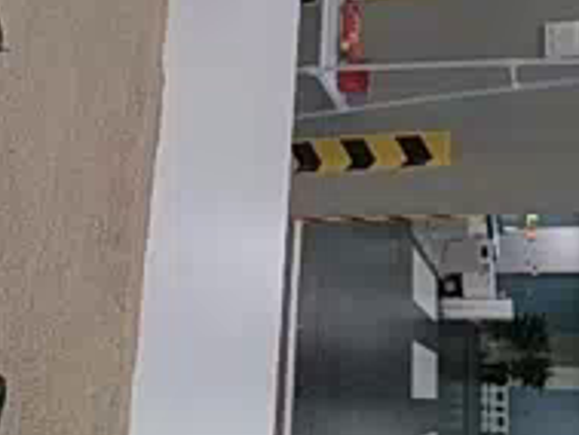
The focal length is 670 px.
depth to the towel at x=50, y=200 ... 1 ft.
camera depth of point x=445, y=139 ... 7 ft.
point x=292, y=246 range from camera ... 11 ft.
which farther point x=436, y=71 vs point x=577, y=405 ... Point x=577, y=405.
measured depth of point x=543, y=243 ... 41 ft.
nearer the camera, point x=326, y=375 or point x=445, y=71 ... Point x=445, y=71.
